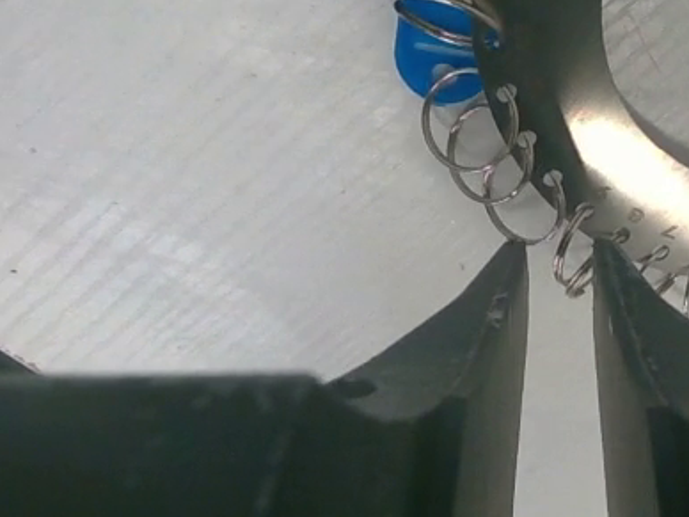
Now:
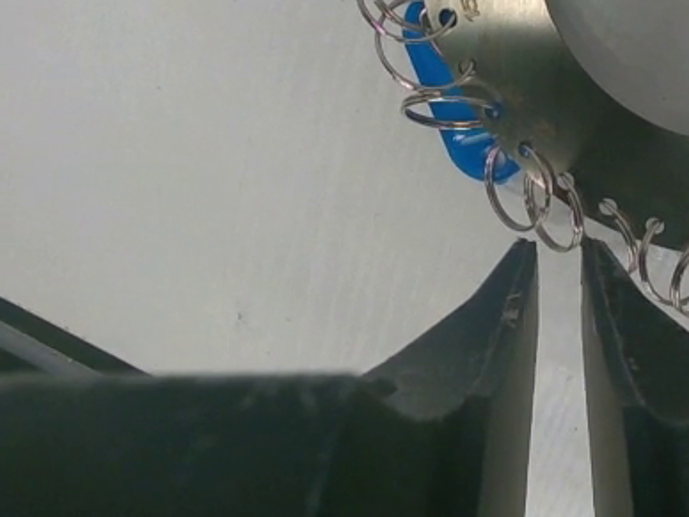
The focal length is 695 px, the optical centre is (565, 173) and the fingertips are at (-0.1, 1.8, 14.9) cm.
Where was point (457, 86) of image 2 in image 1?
out of view
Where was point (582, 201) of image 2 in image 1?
[533, 165]
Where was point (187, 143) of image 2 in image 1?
out of view
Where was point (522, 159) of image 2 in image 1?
[499, 102]
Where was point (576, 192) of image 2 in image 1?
[532, 154]
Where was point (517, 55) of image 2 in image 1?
[547, 2]
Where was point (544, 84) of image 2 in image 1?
[557, 43]
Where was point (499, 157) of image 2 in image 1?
[451, 79]
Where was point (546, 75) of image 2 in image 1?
[564, 35]
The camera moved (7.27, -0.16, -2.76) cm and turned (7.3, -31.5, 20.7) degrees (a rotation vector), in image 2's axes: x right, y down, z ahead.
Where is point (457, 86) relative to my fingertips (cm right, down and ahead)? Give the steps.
Match in image 1: out of view, so can't triangulate
Depth ≈ 16.0 cm
Right of the camera = (x − centre x) × depth / focal length = (457 − 565) × 16.0 / 695 = -2.5 cm
Down from the camera = (y − centre y) × depth / focal length = (86 − 173) × 16.0 / 695 = -2.0 cm
Offset = (right, down, depth) − fingertips = (-2.5, -2.0, 16.0) − (-0.1, 1.8, 14.9) = (-2.4, -3.8, 1.1) cm
Between the fingers? no
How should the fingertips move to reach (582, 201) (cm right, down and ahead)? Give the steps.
Match in image 1: (533, 165)
Lens distortion: small
Corrected for the turn = (533, 165) rotated by (-7.3, 31.5, -20.7) degrees = (957, 196)
Disparity in x = 957 − 582 = 375 px
Pixels from centre = 957 − 565 = 392 px
Depth = (focal length × move right − pixels from centre × move ahead) / disparity = (695 × 7.27 − 392 × (-2.76)) / 375 = (5052.65 − (-1081.92)) / 375 = 6134.57 / 375 = 16.4 cm
Right of the camera = (x − centre x) × depth / focal length = (582 − 565) × 16.4 / 695 = 0.4 cm
Down from the camera = (y − centre y) × depth / focal length = (201 − 173) × 16.4 / 695 = 0.7 cm
Offset = (right, down, depth) − fingertips = (0.4, 0.7, 16.4) − (-0.1, 1.8, 14.9) = (0.5, -1.1, 1.5) cm
Between the fingers? no
